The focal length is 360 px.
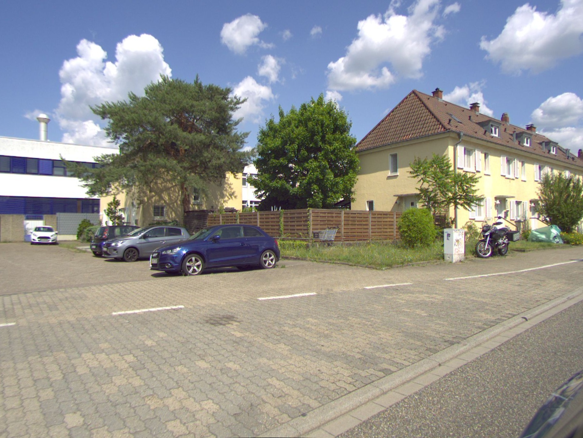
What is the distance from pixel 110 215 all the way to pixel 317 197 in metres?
15.2

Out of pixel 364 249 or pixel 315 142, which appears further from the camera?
pixel 315 142

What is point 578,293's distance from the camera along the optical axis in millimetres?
7459

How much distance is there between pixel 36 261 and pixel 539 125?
1731 inches

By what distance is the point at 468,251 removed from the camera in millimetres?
14149

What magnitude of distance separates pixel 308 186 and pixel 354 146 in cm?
501

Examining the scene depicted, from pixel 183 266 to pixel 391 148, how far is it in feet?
61.5

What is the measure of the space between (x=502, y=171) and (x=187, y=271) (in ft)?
77.1

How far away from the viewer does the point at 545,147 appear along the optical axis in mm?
31916

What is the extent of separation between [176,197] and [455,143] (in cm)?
1868

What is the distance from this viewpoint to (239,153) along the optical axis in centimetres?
2119

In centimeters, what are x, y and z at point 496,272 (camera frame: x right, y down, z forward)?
(548, 138, 1003)

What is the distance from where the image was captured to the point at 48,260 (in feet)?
47.3

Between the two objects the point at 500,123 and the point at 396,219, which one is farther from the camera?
the point at 500,123

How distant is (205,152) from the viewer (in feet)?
69.4

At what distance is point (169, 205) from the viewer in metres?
25.7

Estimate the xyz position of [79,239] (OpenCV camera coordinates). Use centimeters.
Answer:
(-1937, 177, 3209)

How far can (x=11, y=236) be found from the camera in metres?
30.8

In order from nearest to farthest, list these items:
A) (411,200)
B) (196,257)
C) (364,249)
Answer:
1. (196,257)
2. (364,249)
3. (411,200)

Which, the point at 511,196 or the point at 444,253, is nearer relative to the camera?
the point at 444,253

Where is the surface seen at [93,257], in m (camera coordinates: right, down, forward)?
(-9.05, 1.67, 16.06)

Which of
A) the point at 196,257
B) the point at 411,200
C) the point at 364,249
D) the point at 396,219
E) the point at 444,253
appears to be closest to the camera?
the point at 196,257

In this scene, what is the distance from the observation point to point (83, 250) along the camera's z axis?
2102cm
